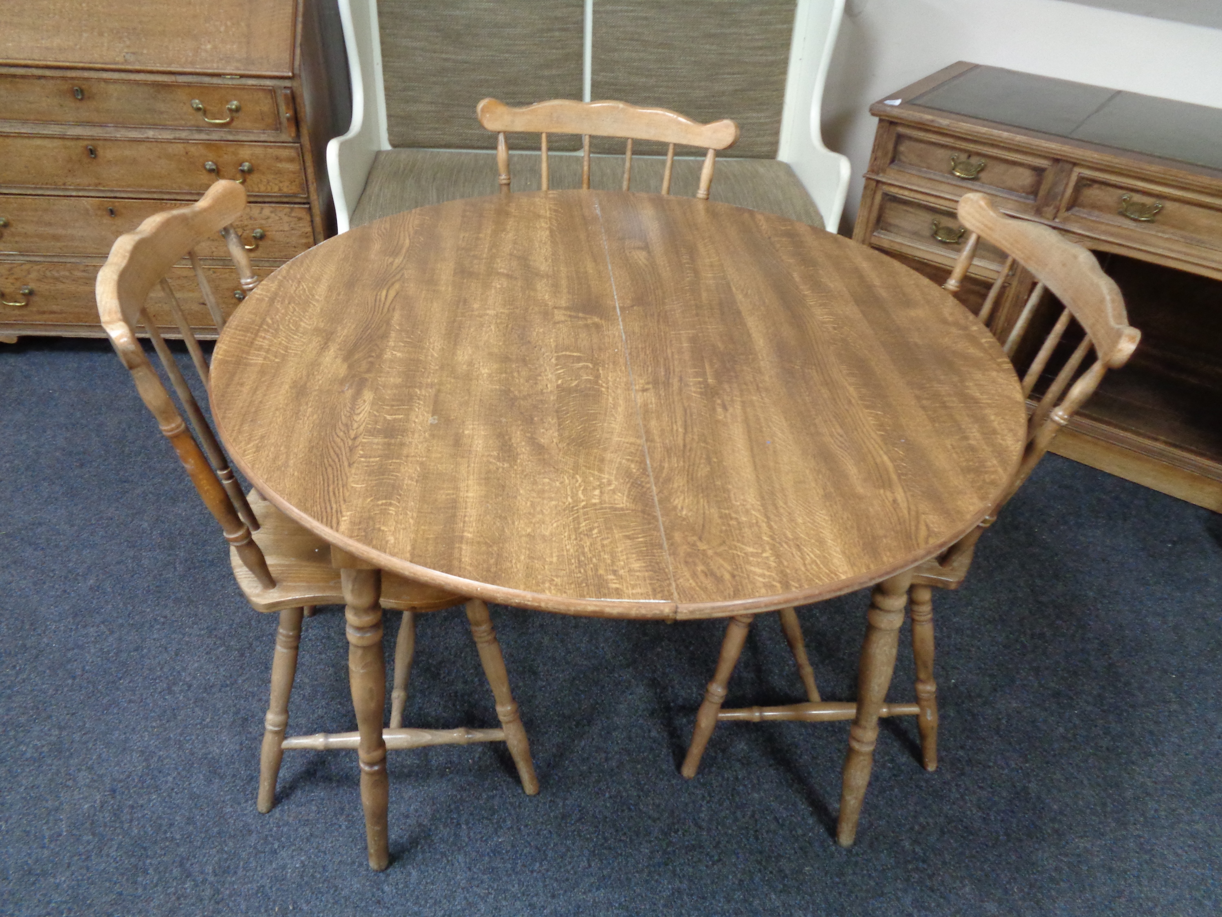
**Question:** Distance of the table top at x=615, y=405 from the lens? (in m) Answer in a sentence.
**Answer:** The distance between the camera and the table top at x=615, y=405 comes out to 1.43 m.

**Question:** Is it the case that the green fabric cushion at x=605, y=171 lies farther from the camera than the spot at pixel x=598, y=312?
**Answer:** yes

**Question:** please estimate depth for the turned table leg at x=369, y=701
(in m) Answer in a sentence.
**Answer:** The turned table leg at x=369, y=701 appears at a camera distance of 1.49 m.

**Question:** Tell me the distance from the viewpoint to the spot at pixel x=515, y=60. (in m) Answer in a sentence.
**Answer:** The range from the camera to the spot at pixel x=515, y=60 is 2.73 m.

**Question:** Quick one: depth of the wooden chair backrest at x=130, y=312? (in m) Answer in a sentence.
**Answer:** The image puts the wooden chair backrest at x=130, y=312 at a depth of 1.37 m.

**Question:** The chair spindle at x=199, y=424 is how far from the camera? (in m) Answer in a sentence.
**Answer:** The depth of the chair spindle at x=199, y=424 is 1.49 m.

